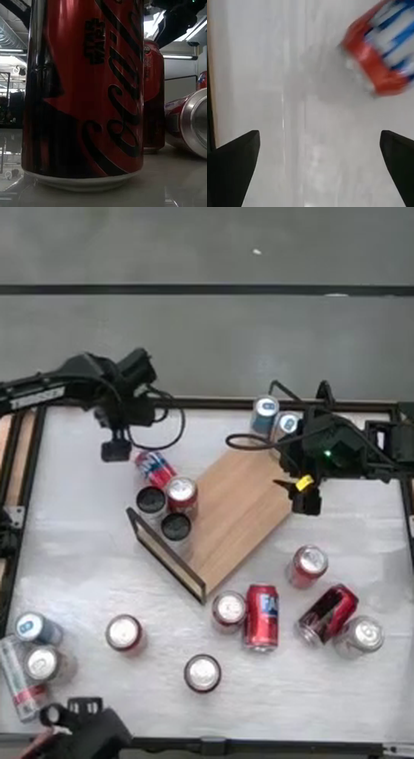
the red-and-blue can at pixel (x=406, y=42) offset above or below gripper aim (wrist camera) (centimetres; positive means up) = 5
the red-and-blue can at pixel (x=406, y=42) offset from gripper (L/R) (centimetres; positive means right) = 5
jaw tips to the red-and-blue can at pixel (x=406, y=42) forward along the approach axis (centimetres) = 2
